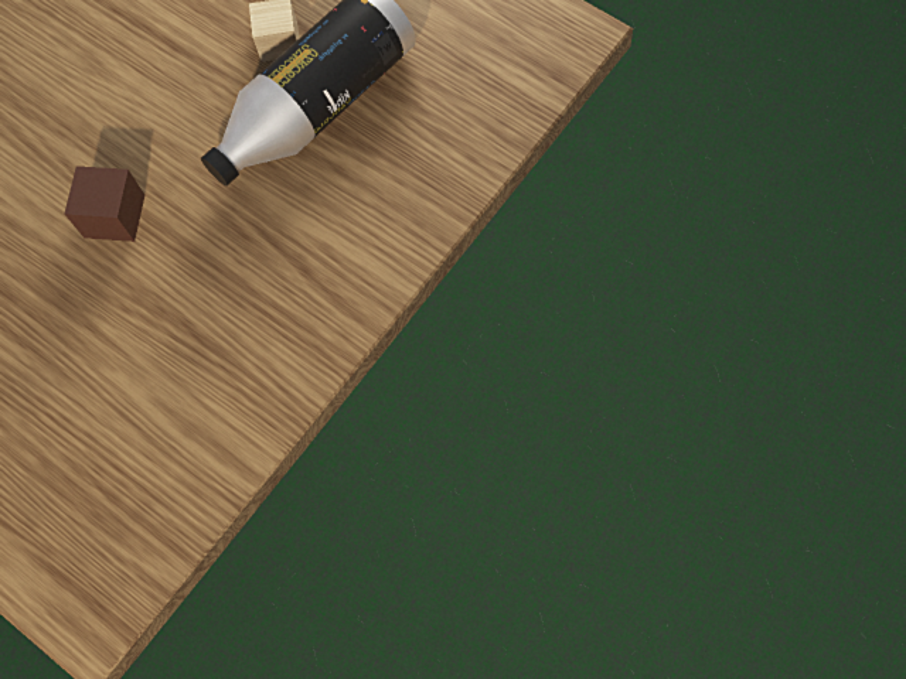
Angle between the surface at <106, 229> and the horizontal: 90 deg
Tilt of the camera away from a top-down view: 21 deg
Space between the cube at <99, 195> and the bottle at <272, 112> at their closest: 56 millimeters
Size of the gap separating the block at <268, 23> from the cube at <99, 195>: 155 millimeters
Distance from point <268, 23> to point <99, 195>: 204 millimeters
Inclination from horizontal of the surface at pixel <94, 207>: 0 deg
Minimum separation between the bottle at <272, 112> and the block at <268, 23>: 14 millimeters
